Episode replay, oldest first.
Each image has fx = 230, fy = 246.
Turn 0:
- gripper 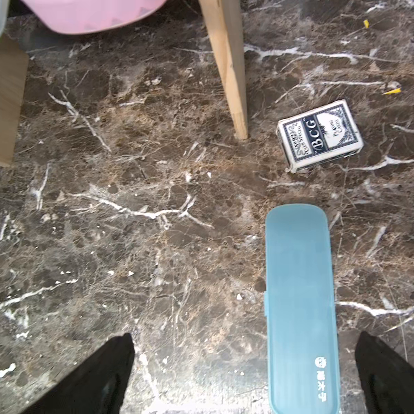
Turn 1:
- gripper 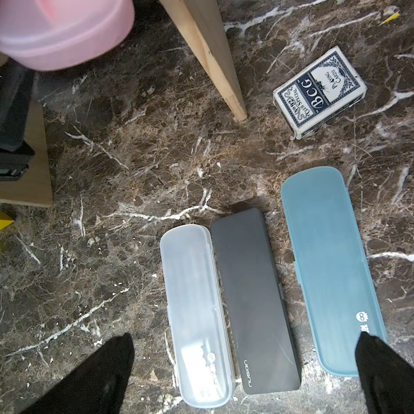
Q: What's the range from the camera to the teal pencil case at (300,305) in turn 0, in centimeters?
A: 26.0
